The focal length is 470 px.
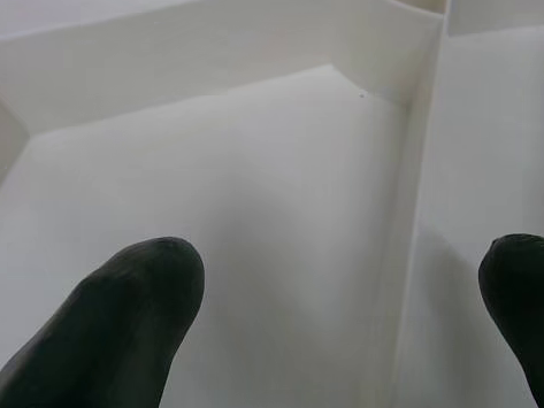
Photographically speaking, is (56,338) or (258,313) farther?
(258,313)

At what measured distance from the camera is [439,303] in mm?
110

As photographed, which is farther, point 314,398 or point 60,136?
point 60,136

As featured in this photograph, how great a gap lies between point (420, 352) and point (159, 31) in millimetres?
117

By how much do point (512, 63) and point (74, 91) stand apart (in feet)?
0.468

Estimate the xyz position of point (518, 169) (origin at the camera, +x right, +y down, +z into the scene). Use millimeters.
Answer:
(72, -10, 132)

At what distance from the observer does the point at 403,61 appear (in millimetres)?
146

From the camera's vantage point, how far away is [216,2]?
0.459 ft

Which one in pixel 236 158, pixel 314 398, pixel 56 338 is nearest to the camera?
pixel 56 338

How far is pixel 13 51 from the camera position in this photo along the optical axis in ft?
0.472

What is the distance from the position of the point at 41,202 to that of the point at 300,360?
9.3 cm

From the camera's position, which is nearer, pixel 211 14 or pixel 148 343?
pixel 148 343

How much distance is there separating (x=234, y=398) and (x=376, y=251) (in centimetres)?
5.2

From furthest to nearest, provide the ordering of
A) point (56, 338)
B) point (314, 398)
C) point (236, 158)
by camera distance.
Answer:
point (236, 158)
point (314, 398)
point (56, 338)

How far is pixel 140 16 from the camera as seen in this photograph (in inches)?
5.69

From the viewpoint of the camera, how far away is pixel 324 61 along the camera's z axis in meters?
0.159

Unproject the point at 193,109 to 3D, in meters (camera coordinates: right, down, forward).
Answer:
(-0.026, -0.031, 0.159)

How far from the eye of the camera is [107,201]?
14.7cm

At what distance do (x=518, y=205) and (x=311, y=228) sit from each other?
5.8cm

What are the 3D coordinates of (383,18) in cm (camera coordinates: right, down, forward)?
(3.3, -5.5, 13.8)

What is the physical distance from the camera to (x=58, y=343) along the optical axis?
0.204 ft

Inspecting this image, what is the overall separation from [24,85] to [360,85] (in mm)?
106

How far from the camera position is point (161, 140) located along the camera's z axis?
154mm
